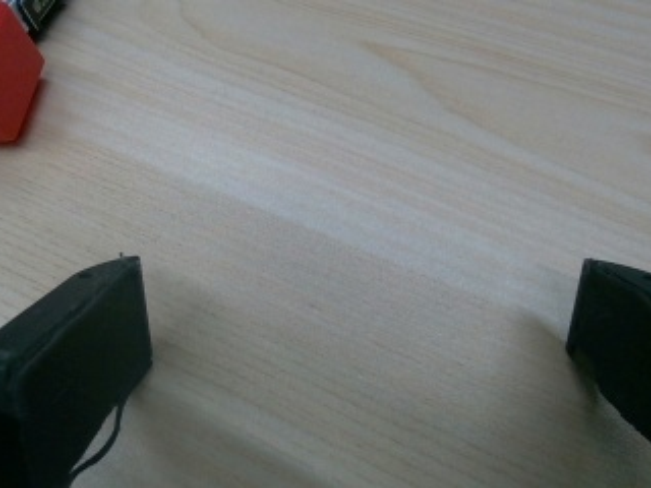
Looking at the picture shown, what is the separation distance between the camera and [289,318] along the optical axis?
0.101m

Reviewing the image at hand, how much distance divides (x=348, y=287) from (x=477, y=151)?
0.055 metres

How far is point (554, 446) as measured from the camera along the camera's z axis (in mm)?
89

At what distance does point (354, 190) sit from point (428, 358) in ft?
0.153

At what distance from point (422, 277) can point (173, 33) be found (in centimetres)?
11.4

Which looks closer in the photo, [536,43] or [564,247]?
[564,247]

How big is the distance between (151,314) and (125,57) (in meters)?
0.088

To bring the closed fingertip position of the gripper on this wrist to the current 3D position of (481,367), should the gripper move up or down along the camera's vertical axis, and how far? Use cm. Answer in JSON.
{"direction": "down", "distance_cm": 2.0}

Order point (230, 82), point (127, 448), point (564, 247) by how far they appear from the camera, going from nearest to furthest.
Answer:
point (127, 448) < point (564, 247) < point (230, 82)

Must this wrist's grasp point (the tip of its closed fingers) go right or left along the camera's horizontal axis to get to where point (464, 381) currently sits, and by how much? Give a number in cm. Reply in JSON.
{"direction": "right", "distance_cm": 2.3}

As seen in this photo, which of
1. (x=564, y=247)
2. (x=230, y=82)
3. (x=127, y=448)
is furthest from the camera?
(x=230, y=82)

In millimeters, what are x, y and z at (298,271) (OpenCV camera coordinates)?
(-7, 7, 106)

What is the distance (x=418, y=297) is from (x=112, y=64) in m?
0.118

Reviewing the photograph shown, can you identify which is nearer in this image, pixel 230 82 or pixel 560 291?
pixel 560 291

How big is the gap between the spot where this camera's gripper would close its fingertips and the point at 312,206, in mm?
19

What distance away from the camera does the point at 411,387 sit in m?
0.094

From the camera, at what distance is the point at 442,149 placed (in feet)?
0.405

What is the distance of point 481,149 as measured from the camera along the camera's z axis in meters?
0.124

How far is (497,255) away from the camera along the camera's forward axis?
0.356 feet

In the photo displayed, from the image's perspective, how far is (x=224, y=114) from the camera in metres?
0.129

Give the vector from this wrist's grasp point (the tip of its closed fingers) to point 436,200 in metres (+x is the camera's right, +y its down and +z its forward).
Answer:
(0.022, -0.018, 0.003)

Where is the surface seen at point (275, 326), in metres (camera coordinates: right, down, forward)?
(-0.011, 0.019, 0.100)

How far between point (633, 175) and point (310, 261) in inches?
3.58

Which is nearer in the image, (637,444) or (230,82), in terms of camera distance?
(637,444)

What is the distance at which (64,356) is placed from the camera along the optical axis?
5.9 centimetres

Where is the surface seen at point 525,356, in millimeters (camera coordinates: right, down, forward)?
(44, 25, 97)

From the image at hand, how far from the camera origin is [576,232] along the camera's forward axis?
0.112 meters
